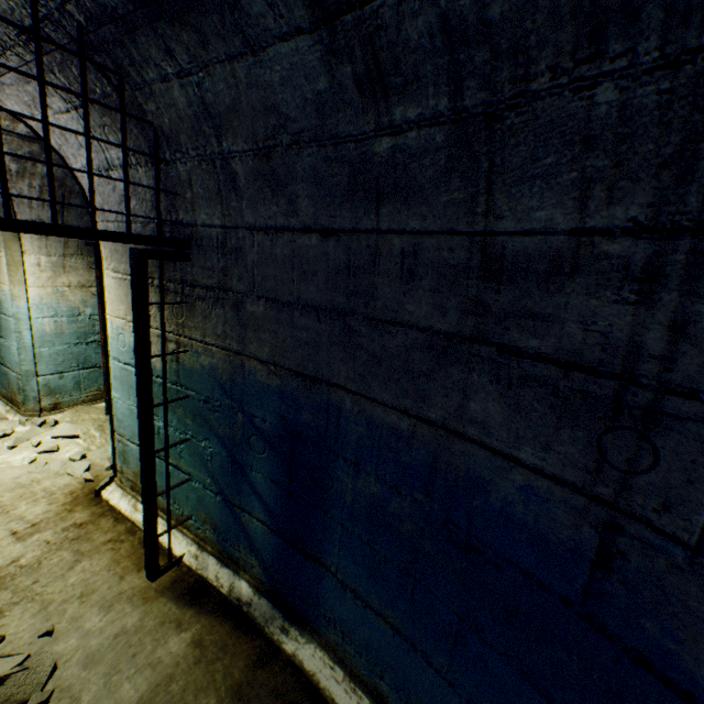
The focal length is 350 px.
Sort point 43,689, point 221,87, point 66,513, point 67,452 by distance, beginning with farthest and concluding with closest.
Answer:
point 67,452, point 66,513, point 43,689, point 221,87

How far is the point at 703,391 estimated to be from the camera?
0.75 metres

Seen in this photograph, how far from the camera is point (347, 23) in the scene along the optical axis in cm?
104

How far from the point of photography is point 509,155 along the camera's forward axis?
0.97m

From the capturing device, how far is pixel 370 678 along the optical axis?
1687 millimetres

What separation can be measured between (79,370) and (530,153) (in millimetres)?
5047

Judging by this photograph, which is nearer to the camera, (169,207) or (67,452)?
(169,207)

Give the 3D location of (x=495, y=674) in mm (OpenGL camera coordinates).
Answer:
(488, -1098, -1197)

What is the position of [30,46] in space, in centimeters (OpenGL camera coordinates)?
(-153, 145, -167)

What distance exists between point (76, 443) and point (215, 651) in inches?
111

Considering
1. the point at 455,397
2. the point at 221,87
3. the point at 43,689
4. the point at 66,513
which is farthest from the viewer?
the point at 66,513

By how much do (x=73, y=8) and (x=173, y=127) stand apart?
48cm

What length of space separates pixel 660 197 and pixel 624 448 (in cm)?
58

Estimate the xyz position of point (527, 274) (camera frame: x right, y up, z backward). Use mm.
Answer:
(500, 221, -1004)

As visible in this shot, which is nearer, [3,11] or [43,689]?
[3,11]

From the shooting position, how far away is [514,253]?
1.02 metres

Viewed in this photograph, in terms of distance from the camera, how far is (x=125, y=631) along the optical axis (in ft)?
6.55

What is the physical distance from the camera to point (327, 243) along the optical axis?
1511 mm

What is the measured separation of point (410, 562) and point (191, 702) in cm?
135

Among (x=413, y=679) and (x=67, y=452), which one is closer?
(x=413, y=679)

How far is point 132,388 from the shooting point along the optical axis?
264 cm

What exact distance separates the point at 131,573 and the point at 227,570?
0.66 meters

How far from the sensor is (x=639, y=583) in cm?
86
